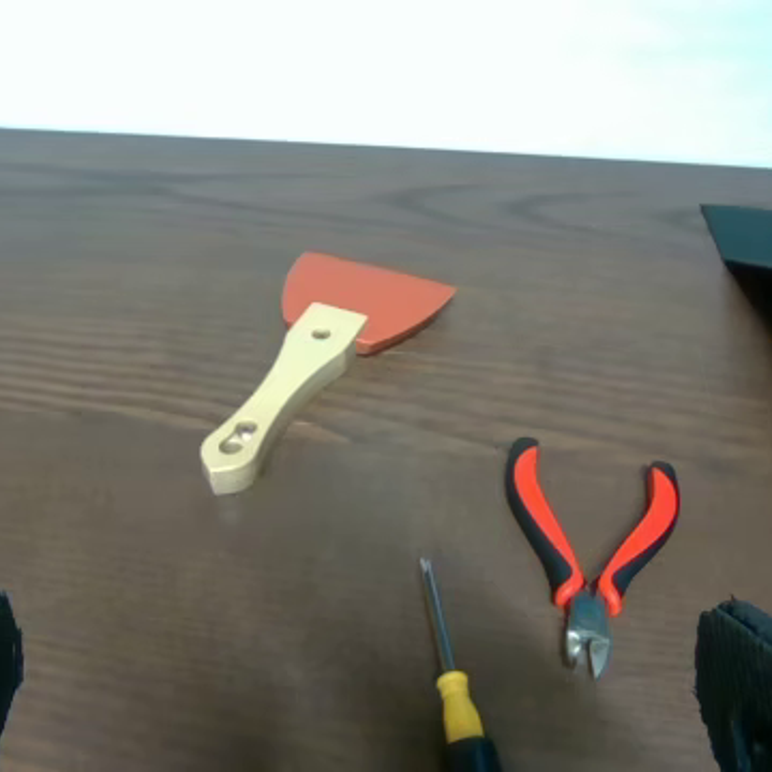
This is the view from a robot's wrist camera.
The screwdriver at <464, 715> and the orange scraper at <352, 303>: which one is farther from the gripper's fingertips?
The orange scraper.
Quick one: left or right to back the gripper off from the pliers at <586, 599>?
Left.
in terms of distance from the camera, is the orange scraper at <352, 303> farther or closer than the pliers at <586, 599>?
Farther.
To get the screwdriver at <464, 715> to the pliers at <586, 599>, which way does it have to go in the frame: down or up?
Up.
